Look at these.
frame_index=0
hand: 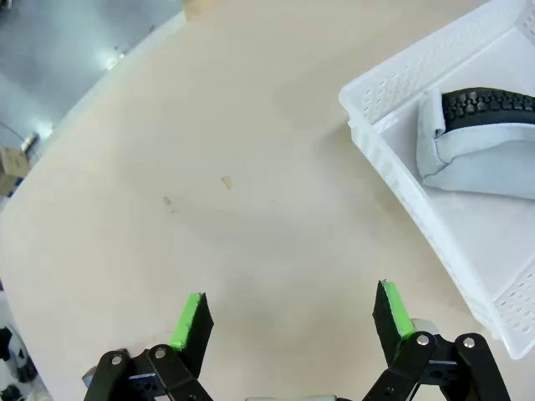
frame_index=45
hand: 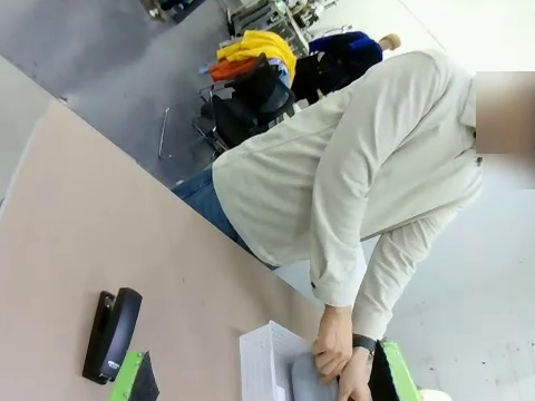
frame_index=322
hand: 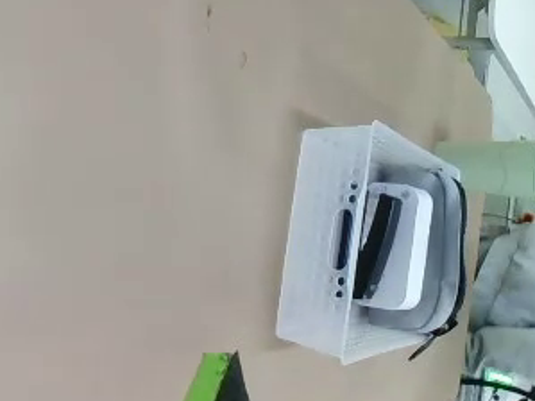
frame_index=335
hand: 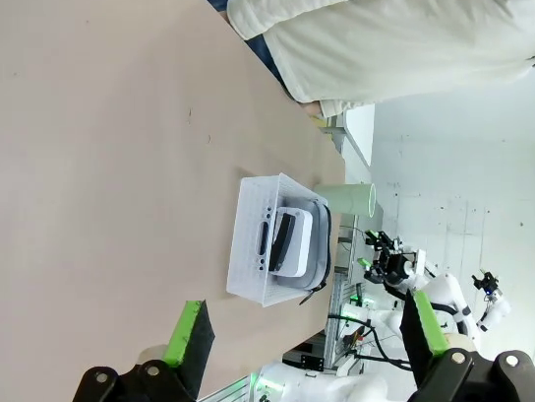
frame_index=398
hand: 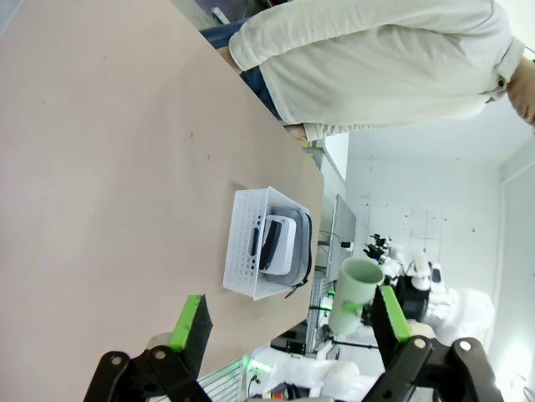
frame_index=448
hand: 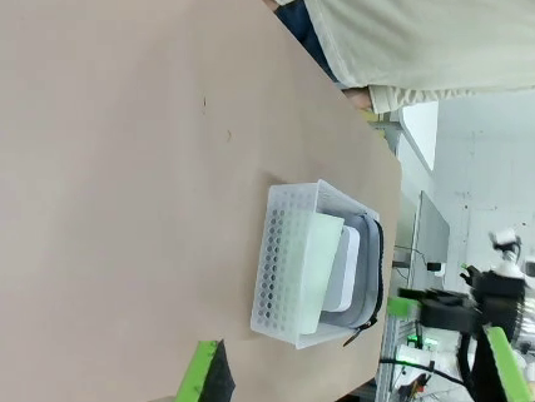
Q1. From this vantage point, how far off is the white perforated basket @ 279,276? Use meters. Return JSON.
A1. {"value_m": 0.570}

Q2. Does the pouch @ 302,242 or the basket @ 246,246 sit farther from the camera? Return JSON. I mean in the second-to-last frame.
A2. {"value": "pouch"}

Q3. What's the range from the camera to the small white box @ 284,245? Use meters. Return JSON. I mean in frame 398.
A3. {"value_m": 0.687}

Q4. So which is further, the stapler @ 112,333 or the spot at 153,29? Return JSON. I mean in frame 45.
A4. {"value": "spot at 153,29"}

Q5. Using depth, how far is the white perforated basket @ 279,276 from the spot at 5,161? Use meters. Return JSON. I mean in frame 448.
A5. {"value_m": 0.371}

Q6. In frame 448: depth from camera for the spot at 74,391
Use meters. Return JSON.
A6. {"value_m": 0.335}

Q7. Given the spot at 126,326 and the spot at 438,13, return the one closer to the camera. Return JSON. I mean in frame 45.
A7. {"value": "spot at 126,326"}

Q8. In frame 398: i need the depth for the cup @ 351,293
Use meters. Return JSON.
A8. {"value_m": 0.521}

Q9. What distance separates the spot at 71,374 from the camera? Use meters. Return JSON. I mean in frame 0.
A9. {"value_m": 0.268}

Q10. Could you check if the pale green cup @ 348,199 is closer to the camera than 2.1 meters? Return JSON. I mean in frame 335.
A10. {"value": true}

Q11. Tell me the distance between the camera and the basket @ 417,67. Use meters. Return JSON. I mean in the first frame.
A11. {"value_m": 0.193}

